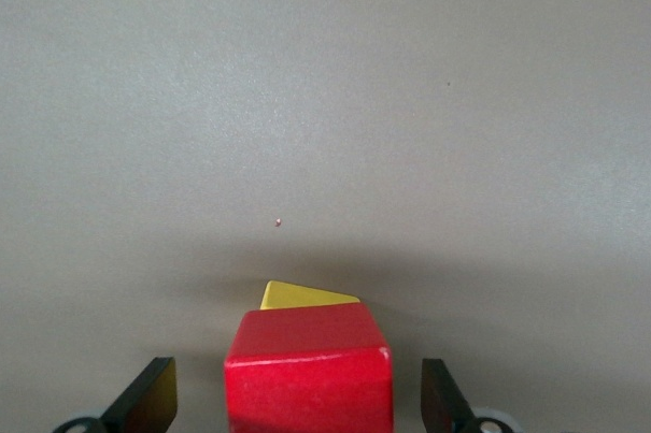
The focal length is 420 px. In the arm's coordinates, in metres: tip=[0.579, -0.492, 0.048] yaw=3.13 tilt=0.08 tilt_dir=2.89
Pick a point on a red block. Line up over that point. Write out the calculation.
Red block: pixel (309, 367)
Spot straight below the gripper: (300, 368)
Offset right in the image ~ 0.003 m
Offset up in the image ~ 0.018 m
Image right, in the arm's axes = (cos(yaw), sin(yaw)) = (cos(3.13), sin(3.13)) = (-1.000, 0.012)
Image up, in the arm's axes = (-sin(yaw), cos(yaw)) = (-0.012, -1.000)
Move = offset right * image right + offset up * image up = 0.003 * (-1.000, 0.012) + 0.018 * (-0.012, -1.000) = (-0.003, -0.018) m
New position = tip + move = (0.579, -0.492) + (-0.003, -0.018) = (0.576, -0.510) m
Distance to move = sqrt((-0.003)**2 + (-0.018)**2) = 0.018 m
Lined up before the move (within 0.02 m)? 0.018 < 0.02, so yes
